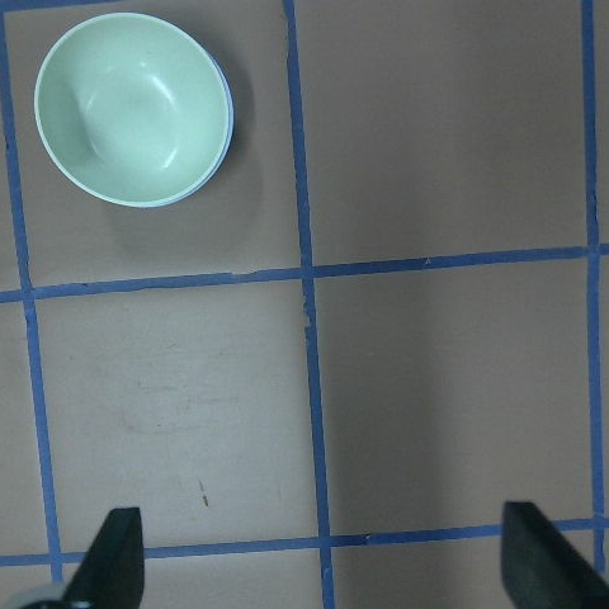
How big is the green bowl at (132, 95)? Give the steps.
Actual span: about 14.4 cm
Edges: (61, 38), (205, 182)
Apparent span = sqrt((205 - 61)^2 + (182 - 38)^2) = 204 px
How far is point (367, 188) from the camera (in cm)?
49.5
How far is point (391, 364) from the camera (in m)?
0.508
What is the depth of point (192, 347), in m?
0.511
